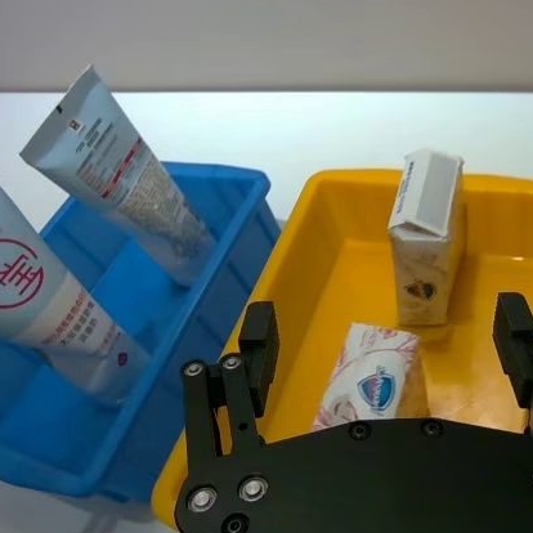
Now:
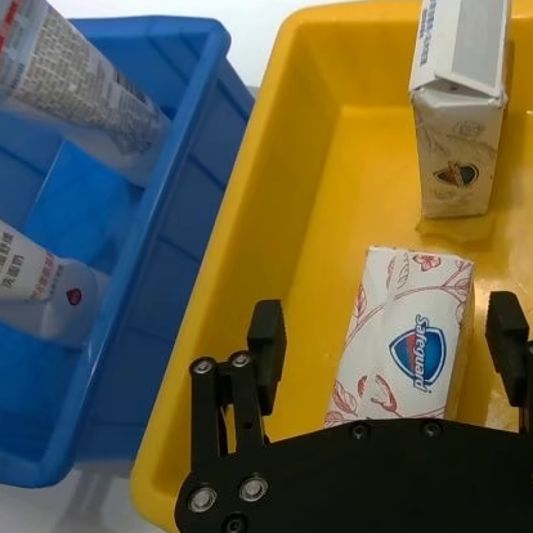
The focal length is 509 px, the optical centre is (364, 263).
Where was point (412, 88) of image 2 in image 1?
[390, 227]
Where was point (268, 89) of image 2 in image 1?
[294, 220]
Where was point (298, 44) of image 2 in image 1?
[318, 193]
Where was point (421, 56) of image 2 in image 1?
[398, 207]
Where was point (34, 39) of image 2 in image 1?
[139, 173]
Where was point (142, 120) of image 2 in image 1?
[195, 234]
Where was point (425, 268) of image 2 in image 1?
[386, 337]
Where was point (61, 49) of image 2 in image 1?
[154, 181]
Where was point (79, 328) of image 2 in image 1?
[118, 386]
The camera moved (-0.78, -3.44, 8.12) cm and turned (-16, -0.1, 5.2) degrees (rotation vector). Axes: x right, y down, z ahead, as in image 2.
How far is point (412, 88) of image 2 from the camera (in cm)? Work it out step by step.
Match in image 1: (390, 227)
Lens distortion: small
Without the rotation = (390, 227) rotated by (16, 0.1, -5.2) degrees = (382, 75)
Shift in x = 382 - 412 = -30 px
Pixels from centre = 382 - 364 = 18 px
Depth = (focal length · move right - pixels from centre · move ahead) / shift = (509 · (-0.78) - 18 · 8.12) / (-30) = (-397.02 - 146.16) / (-30) = -543.18 / (-30) = 18.1 cm
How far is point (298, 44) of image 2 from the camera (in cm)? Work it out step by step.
Match in image 1: (318, 193)
Lens distortion: small
Without the rotation = (318, 193) rotated by (16, 0.1, -5.2) degrees = (302, 43)
Shift in x = 302 - 298 = 4 px, too small to triangulate
Depth by eye ≈ 26.1 cm
